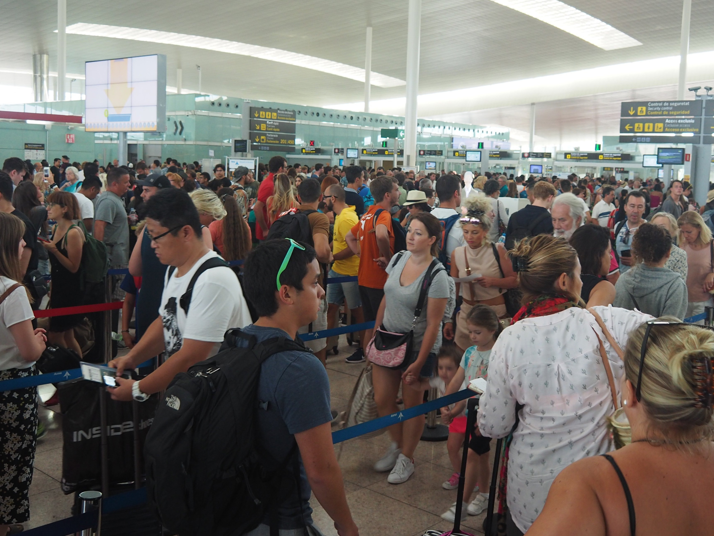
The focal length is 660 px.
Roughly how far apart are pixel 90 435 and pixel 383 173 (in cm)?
1036

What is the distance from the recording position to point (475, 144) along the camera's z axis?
3386 cm

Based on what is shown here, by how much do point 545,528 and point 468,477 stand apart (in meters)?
2.48

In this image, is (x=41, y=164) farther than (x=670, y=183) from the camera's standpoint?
Yes

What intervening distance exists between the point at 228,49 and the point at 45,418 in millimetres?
37386

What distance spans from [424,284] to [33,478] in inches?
103

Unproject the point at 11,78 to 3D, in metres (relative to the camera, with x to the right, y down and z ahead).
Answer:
(-26.54, -14.63, 52.36)

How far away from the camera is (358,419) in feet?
14.5

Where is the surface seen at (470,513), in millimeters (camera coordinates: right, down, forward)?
(654, 1404, 3818)

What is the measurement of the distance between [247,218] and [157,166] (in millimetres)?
9427

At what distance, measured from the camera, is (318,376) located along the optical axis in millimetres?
1848

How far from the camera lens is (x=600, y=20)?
29256 mm

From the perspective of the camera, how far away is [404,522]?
3.74 metres

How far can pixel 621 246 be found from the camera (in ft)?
20.1

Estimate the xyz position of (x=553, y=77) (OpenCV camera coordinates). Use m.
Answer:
(13.00, -12.60, 42.67)

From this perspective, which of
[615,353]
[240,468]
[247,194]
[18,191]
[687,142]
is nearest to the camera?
[240,468]

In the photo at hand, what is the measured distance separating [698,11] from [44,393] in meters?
28.6

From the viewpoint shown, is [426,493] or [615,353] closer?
[615,353]

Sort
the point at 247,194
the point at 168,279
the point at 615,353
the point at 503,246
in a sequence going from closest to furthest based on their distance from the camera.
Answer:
the point at 615,353 → the point at 168,279 → the point at 503,246 → the point at 247,194

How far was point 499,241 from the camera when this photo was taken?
25.4 ft

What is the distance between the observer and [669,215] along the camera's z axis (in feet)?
17.8

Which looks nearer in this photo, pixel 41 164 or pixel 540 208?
pixel 540 208

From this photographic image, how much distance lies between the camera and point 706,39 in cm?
3030
